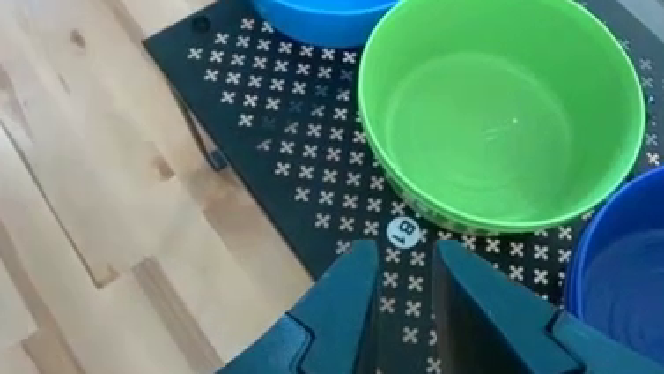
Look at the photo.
(1) between the spot at [71, 297] and the spot at [626, 364] which is further from camera
Use a full sentence.
Solution: Of the pair the spot at [71, 297] and the spot at [626, 364], the one farther out is the spot at [71, 297].
(2) What's the front-to-back distance from the spot at [501, 11] to the spot at [229, 11], relative to the camera? Use a full sentence.
Solution: The range offset of the spot at [229, 11] beyond the spot at [501, 11] is 1.8 inches.
(3) How far into the scene is the spot at [7, 316], counting from the camera? Use a full sentence.
Solution: The distance between the lens and the spot at [7, 316] is 15.7 inches.
(4) So how far away from us is the spot at [51, 274] in this picture? Use a full sentence.
Solution: Looking through the camera, the spot at [51, 274] is about 16.2 inches away.
(5) What depth would a depth sensor at the camera report for the spot at [622, 364]? Use a full sentence.
Solution: The depth of the spot at [622, 364] is 2.4 inches.
